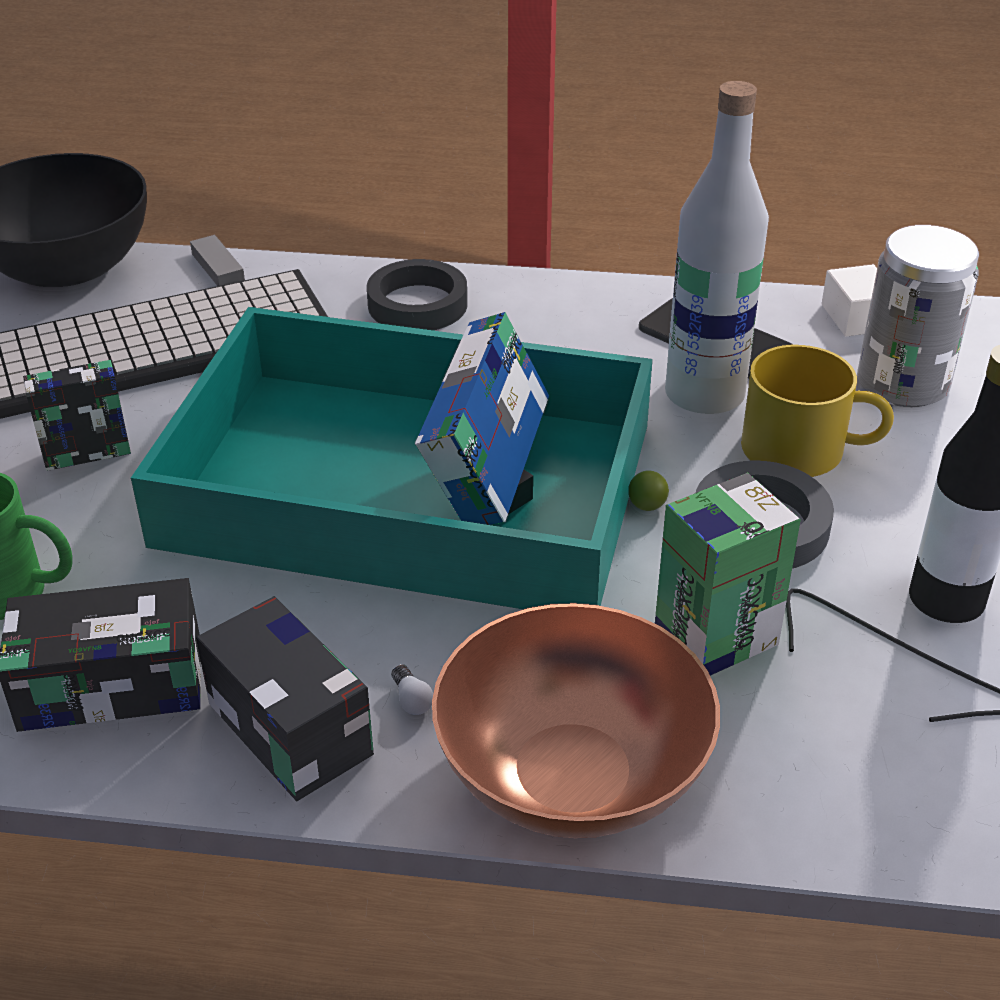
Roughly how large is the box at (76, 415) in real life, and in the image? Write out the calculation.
True size ≈ 8.8 cm
Opposite edges: (67, 368), (86, 462)
Apparent size = √((86 - 67)² + (462 - 368)²) = 96 px
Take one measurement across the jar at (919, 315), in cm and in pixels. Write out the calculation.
True size ≈ 8.6 cm
Opposite edges: (870, 304), (965, 327)
Apparent size = √((965 - 870)² + (327 - 304)²) = 98 px
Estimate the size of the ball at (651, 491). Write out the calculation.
True size ≈ 3.3 cm
Opposite edges: (628, 491), (668, 491)
Apparent size = 668 - 628 = 40 px
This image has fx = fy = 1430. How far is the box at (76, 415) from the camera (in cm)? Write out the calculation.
Distance from the camera = focal length × true size / apparent size = 1430 × 8.8 / 96 = 131.1 cm
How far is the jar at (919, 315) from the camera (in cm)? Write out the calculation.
Distance from the camera = focal length × true size / apparent size = 1430 × 8.6 / 98 = 125.5 cm
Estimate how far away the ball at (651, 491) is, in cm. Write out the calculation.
Distance from the camera = focal length × true size / apparent size = 1430 × 3.3 / 40 = 118.0 cm
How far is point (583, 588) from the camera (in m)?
1.102
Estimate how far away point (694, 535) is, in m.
1.009
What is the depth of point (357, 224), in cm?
294.0
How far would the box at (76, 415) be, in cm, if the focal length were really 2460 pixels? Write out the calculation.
Distance from the camera = focal length × true size / apparent size = 2460 × 8.8 / 96 = 225.5 cm
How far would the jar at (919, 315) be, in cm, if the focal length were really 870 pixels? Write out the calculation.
Distance from the camera = focal length × true size / apparent size = 870 × 8.6 / 98 = 76.3 cm
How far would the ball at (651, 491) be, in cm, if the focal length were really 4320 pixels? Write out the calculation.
Distance from the camera = focal length × true size / apparent size = 4320 × 3.3 / 40 = 356.4 cm
